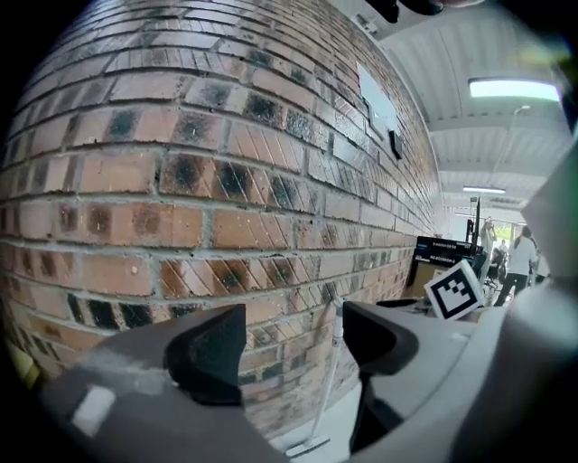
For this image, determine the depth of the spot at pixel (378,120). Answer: 12.5 inches
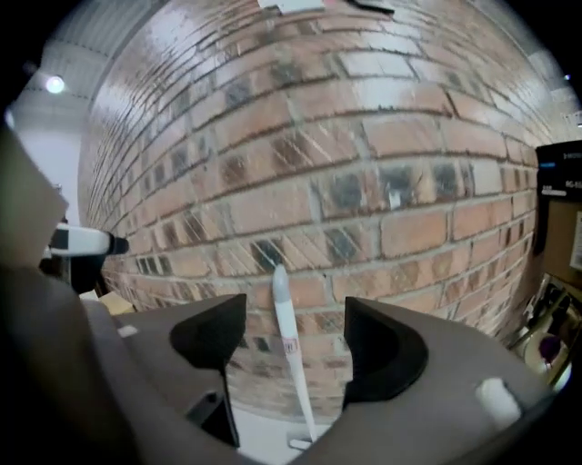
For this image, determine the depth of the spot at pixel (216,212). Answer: 7.2 inches
